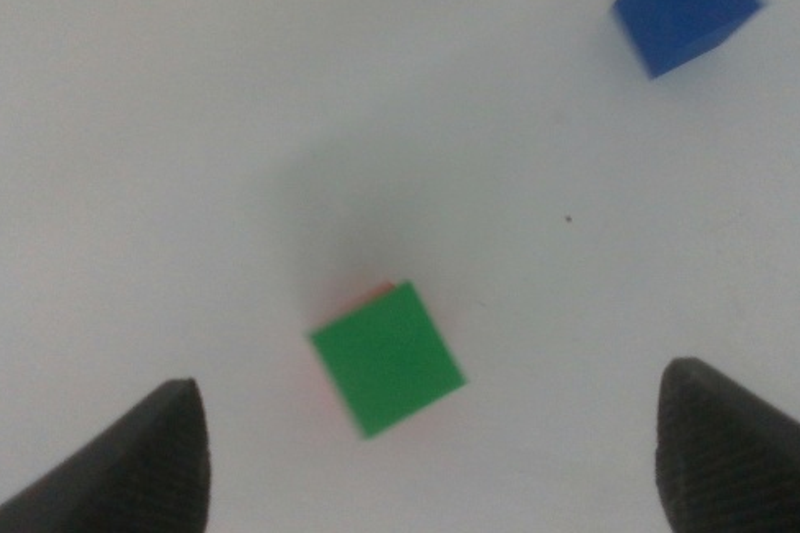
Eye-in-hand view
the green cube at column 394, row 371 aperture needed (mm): 44
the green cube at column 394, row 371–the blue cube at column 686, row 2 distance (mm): 265
